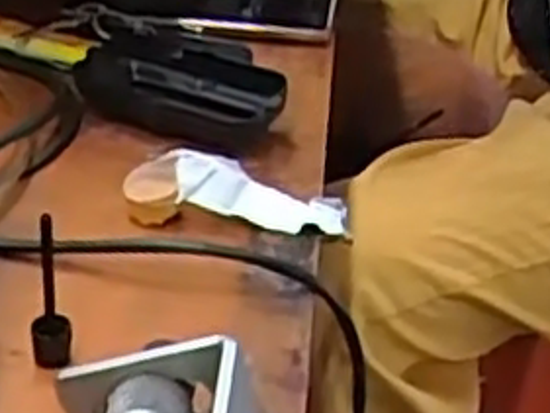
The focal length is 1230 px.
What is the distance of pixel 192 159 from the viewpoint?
553mm

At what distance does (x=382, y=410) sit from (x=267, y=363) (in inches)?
12.48

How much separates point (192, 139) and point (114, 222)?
0.08m

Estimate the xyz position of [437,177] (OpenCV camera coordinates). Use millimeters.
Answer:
(106, -19, 805)

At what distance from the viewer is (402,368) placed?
771 millimetres

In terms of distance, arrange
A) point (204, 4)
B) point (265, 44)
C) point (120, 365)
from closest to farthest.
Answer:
point (120, 365)
point (265, 44)
point (204, 4)

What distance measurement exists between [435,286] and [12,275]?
30.0cm

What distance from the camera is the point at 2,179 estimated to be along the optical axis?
57.4 cm

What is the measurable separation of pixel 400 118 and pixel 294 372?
0.73 m

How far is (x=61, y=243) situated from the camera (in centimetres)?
52.3

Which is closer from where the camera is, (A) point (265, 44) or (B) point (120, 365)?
(B) point (120, 365)

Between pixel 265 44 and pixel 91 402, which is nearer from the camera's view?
pixel 91 402

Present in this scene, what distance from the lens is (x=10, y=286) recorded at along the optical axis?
1.668 feet

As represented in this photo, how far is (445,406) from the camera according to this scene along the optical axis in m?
0.80

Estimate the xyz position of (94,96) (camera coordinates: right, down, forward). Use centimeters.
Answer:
(-9.7, -5.9, 65.5)

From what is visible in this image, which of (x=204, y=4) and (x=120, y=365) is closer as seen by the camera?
(x=120, y=365)

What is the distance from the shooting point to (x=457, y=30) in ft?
3.91

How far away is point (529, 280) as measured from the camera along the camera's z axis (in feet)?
2.56

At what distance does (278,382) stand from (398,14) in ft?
2.66

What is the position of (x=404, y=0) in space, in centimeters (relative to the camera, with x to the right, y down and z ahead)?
(13.0, -20.7, 123.0)

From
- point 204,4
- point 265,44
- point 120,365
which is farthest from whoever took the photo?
point 204,4

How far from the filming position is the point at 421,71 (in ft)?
3.86

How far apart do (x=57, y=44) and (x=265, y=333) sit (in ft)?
0.94
